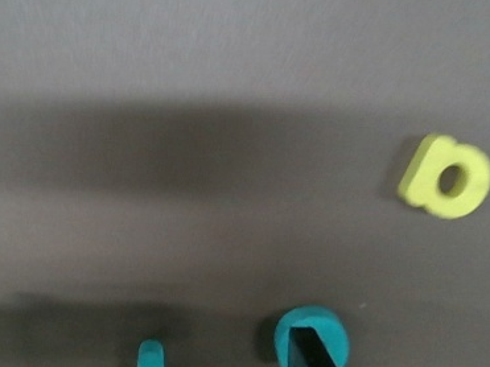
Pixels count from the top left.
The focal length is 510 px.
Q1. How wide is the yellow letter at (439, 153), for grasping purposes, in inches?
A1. Something like 1.1 inches.

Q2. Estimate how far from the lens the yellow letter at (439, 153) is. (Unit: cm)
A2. About 16.7 centimeters from the camera.

